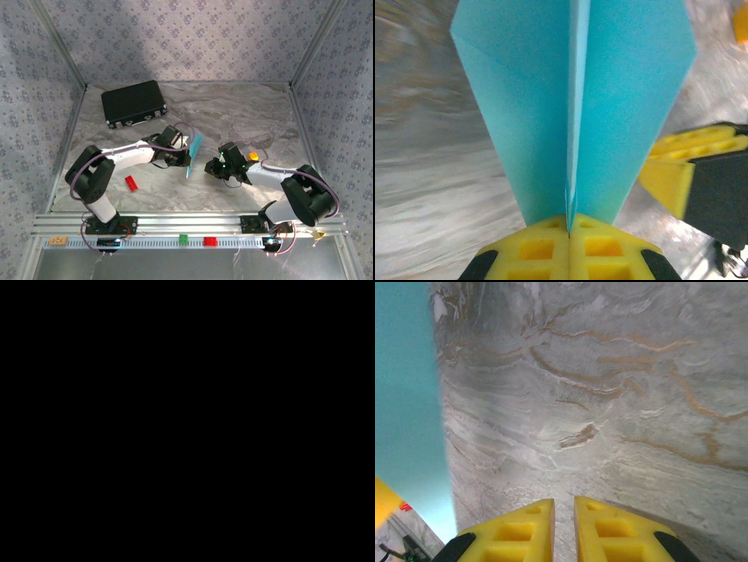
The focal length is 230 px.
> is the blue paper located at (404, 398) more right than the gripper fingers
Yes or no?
no
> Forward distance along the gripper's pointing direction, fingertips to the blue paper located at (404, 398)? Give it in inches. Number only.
0.8
